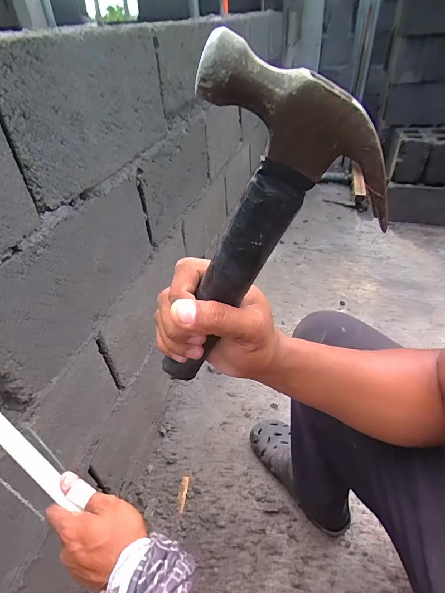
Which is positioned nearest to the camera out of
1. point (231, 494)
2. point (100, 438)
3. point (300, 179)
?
point (300, 179)

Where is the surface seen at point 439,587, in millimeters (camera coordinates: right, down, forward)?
(221, 296, 347)

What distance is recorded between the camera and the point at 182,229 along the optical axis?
0.910 metres

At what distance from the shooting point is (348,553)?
27.91 inches

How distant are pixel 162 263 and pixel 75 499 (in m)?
0.528

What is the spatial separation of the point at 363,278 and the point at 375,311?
21.7 cm

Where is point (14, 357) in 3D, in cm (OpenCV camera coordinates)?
(-26.3, 7.7, 43.2)

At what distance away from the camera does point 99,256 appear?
0.571 m

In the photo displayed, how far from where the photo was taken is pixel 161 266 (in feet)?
2.661

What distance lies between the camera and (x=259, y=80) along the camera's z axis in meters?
0.156

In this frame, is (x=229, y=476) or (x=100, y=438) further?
(x=229, y=476)

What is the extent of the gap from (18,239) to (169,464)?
67.4 centimetres

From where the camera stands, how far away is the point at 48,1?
5.589 feet

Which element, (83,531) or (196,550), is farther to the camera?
(196,550)

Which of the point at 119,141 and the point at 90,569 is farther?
the point at 119,141

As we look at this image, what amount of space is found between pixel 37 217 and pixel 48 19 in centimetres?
199.9

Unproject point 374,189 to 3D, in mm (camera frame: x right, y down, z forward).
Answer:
(81, -57, 181)

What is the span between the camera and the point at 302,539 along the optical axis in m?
0.730

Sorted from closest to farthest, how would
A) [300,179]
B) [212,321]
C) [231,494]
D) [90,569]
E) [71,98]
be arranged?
1. [300,179]
2. [212,321]
3. [90,569]
4. [71,98]
5. [231,494]

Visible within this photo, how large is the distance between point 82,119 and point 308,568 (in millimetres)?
909

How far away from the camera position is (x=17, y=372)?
0.439 m

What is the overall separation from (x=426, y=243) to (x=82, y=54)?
5.847ft

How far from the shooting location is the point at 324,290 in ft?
4.617
